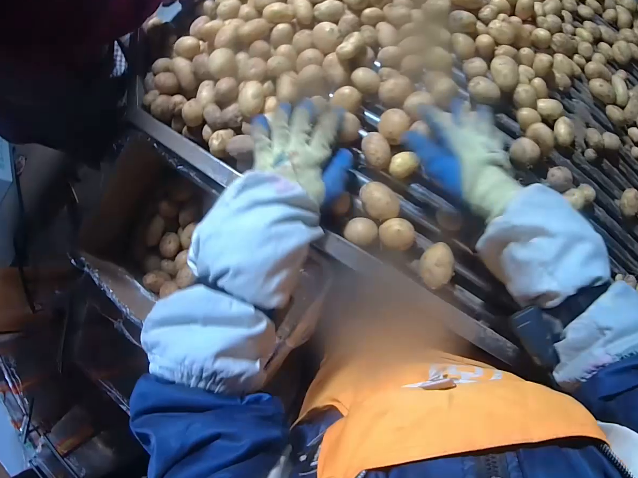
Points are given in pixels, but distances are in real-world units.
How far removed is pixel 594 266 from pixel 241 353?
34.6 cm

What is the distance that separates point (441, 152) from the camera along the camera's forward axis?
0.344 metres

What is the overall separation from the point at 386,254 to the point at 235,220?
231mm

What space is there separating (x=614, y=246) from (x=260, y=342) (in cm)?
59.3

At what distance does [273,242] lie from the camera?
0.988ft

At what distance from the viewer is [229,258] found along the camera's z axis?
0.954 ft

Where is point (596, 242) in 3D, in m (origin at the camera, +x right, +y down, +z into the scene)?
(0.274, 0.003, 0.242)

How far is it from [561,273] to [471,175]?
14.5 centimetres

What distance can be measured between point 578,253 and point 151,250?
27.66 inches

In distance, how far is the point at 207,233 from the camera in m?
0.300

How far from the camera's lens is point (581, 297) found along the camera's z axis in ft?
0.783

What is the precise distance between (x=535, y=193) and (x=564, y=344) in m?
0.156

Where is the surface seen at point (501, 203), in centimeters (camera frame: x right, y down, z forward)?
(19.4, -3.9, 31.4)

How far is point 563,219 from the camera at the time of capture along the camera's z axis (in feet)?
0.826

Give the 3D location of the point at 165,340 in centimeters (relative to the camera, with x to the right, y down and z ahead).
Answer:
(-13.9, 8.9, 26.2)

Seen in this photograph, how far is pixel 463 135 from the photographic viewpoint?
351mm

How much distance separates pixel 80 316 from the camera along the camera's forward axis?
636mm

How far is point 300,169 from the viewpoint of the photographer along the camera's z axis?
1.206 feet
